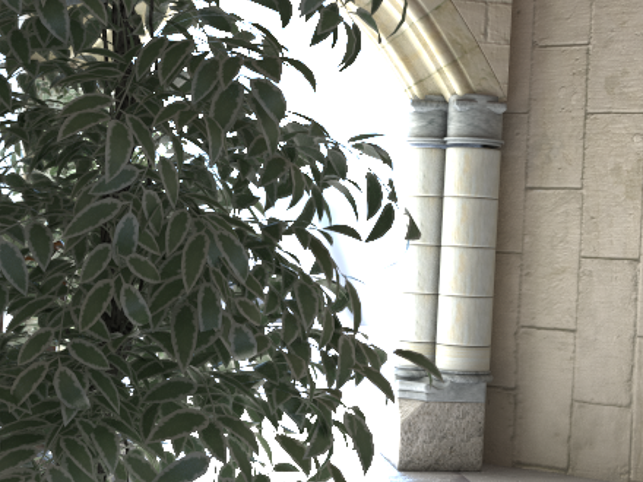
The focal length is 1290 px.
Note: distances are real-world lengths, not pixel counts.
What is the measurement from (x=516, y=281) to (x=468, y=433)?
78cm

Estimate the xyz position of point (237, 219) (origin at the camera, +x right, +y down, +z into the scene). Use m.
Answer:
(-0.10, -0.02, 1.55)

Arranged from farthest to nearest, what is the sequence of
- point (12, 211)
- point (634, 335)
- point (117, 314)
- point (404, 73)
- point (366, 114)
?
point (366, 114) > point (404, 73) > point (634, 335) > point (117, 314) > point (12, 211)

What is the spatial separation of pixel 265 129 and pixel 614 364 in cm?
469

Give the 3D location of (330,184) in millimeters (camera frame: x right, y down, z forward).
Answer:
(13, -71, 1669)

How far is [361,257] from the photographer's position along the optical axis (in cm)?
786

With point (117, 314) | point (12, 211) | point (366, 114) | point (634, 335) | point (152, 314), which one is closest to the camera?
point (152, 314)

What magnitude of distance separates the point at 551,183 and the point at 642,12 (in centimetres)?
90

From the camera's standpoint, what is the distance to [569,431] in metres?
6.00

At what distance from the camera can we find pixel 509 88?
629 cm

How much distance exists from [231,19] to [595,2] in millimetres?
4525

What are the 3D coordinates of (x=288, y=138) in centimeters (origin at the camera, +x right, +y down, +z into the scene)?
(-4, -13, 163)

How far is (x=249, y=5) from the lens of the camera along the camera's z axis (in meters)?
7.80

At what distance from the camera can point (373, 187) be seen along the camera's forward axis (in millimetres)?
1700

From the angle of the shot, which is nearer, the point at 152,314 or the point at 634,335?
the point at 152,314

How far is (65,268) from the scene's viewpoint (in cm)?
150

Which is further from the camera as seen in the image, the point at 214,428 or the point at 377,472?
the point at 377,472

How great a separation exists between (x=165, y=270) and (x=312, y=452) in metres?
0.28

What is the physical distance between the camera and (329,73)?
7.85 meters

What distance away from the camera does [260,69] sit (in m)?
1.34

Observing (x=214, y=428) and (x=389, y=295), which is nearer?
(x=214, y=428)

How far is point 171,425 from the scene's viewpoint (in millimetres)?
1361

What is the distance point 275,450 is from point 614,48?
2556 millimetres
